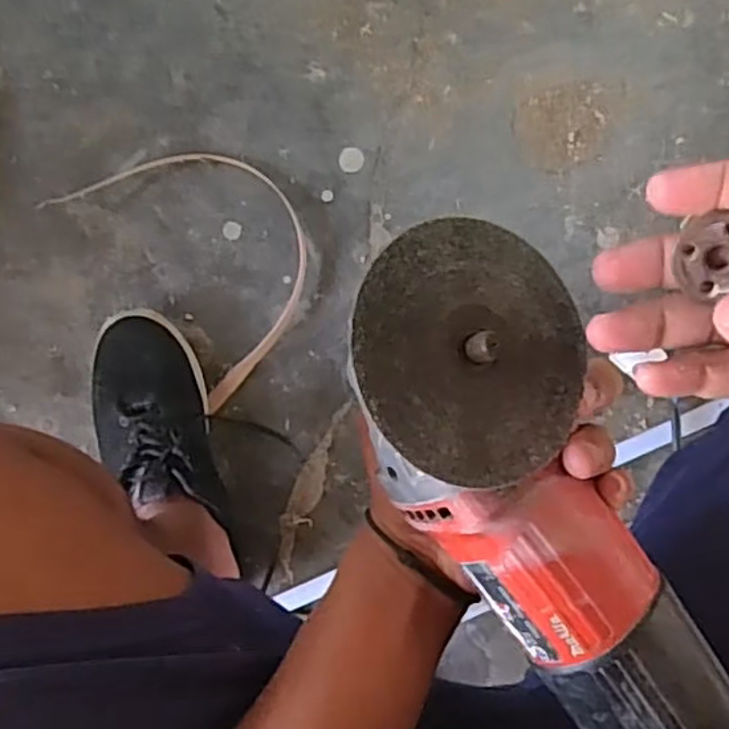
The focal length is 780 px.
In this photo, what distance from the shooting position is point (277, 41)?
0.710 meters

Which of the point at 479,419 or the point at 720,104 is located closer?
the point at 479,419

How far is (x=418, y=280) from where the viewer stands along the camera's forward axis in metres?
0.259

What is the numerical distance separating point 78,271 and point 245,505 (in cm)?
26.4

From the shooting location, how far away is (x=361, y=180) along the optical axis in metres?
0.701

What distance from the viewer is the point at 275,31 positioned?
0.710 meters

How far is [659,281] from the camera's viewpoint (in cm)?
25.9

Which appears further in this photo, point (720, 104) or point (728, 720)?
point (720, 104)

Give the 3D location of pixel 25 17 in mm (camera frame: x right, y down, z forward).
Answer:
(-310, -317, 728)

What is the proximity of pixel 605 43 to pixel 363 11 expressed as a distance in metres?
0.213

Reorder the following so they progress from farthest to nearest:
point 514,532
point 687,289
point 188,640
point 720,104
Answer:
point 720,104, point 188,640, point 514,532, point 687,289

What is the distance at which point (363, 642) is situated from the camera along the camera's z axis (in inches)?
12.59

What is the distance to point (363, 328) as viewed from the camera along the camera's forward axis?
24.7 cm

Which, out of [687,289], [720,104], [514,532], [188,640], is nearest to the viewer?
[687,289]

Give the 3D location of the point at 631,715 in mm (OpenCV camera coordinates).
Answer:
(101, 133, 291)

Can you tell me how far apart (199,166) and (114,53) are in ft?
0.425

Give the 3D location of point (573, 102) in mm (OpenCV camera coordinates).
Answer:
(183, -229, 686)

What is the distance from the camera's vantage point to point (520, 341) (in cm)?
27.2

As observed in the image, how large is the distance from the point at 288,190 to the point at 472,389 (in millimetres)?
487

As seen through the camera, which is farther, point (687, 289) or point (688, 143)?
point (688, 143)

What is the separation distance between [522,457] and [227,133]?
0.540 metres

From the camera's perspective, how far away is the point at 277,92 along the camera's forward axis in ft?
2.328

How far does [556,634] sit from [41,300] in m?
0.599
